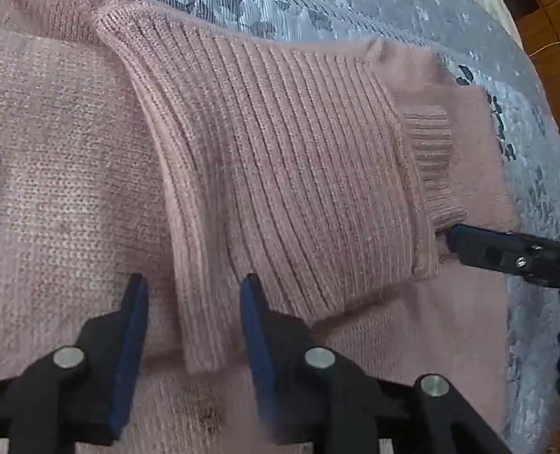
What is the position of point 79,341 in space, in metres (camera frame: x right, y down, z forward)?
(-0.046, 0.028, 0.080)

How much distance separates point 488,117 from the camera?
328mm

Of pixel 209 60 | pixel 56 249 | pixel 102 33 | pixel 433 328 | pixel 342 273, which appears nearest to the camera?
pixel 56 249

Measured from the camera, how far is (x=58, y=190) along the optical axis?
11.4 centimetres

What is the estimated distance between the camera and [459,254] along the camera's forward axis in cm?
24.5

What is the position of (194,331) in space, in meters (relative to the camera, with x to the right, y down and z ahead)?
(-0.027, 0.035, 0.125)

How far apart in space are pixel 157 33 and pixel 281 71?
0.218ft

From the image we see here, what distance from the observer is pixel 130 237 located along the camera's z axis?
0.415ft

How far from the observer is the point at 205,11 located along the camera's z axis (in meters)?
0.20

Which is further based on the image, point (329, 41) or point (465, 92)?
point (465, 92)

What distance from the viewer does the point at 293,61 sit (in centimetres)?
19.1

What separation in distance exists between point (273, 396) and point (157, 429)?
0.07 m

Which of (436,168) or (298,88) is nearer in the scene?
(298,88)

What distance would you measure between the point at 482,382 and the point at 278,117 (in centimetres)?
26.7

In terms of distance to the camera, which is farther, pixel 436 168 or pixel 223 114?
pixel 436 168

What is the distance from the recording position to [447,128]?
0.887ft

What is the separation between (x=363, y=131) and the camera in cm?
20.6

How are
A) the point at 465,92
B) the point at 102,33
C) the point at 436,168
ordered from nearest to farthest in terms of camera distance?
the point at 102,33 < the point at 436,168 < the point at 465,92

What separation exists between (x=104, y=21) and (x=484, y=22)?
578 millimetres

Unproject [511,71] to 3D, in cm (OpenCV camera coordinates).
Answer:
(37.8, -22.3, 49.5)

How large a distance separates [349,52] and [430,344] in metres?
0.20

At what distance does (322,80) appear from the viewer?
199 millimetres

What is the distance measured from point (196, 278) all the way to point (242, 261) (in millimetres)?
22
